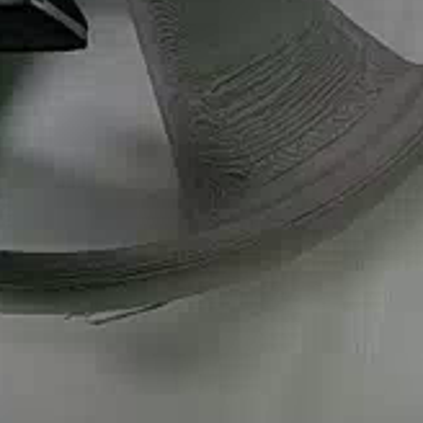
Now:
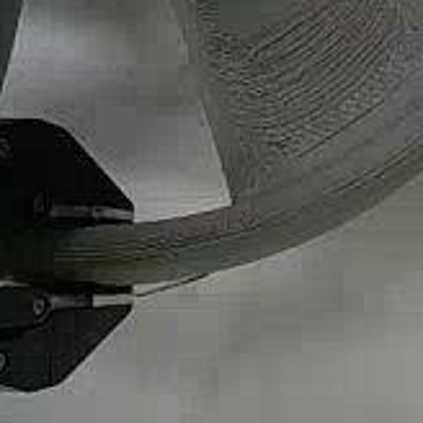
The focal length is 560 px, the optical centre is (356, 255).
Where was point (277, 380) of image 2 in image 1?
out of view
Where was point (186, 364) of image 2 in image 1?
out of view
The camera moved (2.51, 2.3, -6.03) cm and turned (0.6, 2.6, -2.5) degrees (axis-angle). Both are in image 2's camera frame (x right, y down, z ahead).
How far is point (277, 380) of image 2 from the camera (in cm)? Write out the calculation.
In image 1: out of view, so can't triangulate
Depth by eye ≈ 25.3 cm
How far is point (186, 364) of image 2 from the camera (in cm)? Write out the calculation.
In image 1: out of view, so can't triangulate
Depth by eye ≈ 24.3 cm
